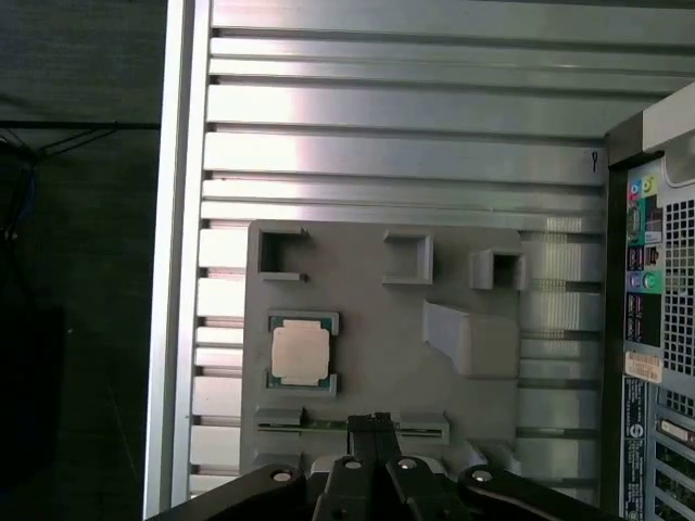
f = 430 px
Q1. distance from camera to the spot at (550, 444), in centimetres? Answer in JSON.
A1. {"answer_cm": 34.7}

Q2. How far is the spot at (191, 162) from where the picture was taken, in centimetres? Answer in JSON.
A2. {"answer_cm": 35.2}

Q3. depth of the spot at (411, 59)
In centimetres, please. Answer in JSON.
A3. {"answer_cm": 35.5}

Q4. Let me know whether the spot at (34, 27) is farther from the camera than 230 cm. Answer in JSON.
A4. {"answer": false}

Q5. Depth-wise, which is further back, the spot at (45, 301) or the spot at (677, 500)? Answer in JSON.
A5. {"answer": "spot at (45, 301)"}

